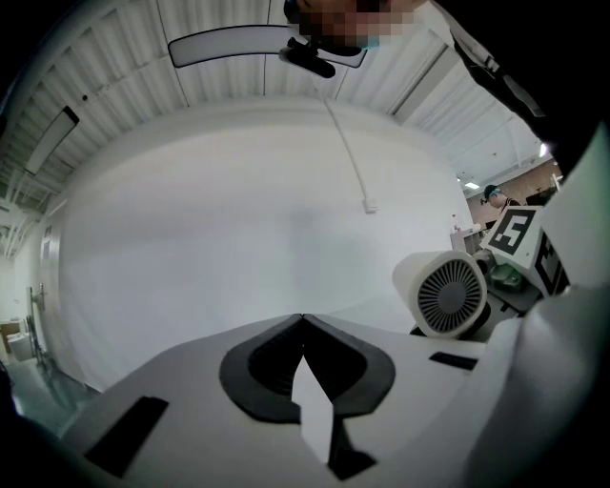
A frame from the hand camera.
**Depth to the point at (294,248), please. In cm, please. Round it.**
About 66 centimetres.

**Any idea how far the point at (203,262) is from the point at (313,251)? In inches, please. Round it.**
About 20 inches.

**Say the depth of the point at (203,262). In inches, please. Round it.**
About 23 inches.

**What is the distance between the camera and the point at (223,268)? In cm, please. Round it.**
About 59 centimetres.

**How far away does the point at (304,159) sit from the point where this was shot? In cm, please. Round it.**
About 76 centimetres.

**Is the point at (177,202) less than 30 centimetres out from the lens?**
Nope.

